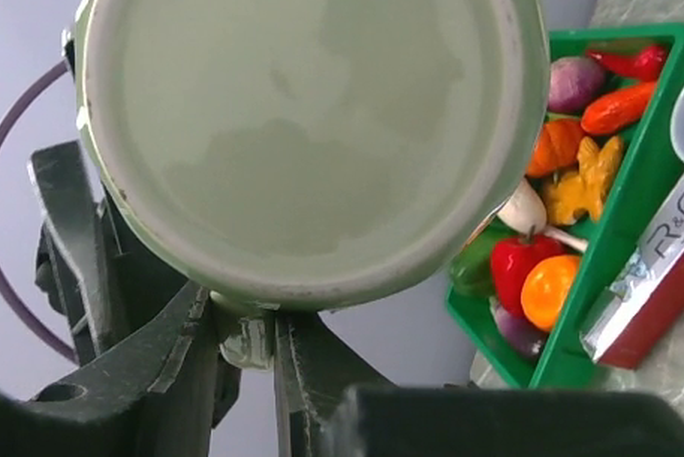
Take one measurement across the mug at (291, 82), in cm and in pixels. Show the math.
Real size ≈ 7.8 cm
Edge pixels: (77, 82), (547, 82)
Size in the image = 547 - 77 = 470 px
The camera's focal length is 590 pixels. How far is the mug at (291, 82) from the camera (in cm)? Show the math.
Depth = focal length × real size / size in the image = 590 × 7.8 / 470 = 9.8 cm
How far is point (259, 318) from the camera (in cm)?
11.9
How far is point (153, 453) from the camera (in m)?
0.061
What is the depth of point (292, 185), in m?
0.101
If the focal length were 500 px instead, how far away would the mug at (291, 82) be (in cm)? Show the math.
Depth = focal length × real size / size in the image = 500 × 7.8 / 470 = 8.3 cm
